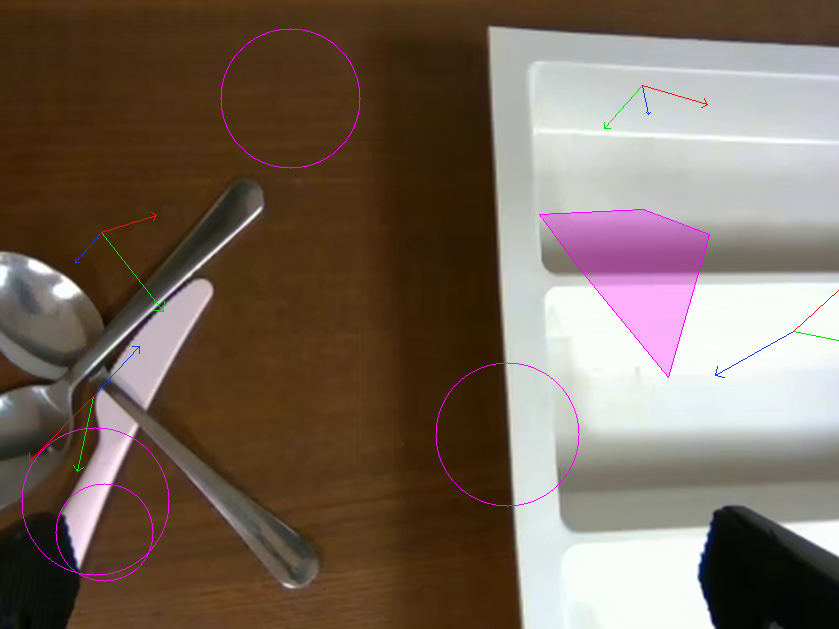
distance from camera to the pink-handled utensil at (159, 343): 29 centimeters.
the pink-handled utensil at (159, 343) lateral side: Left.
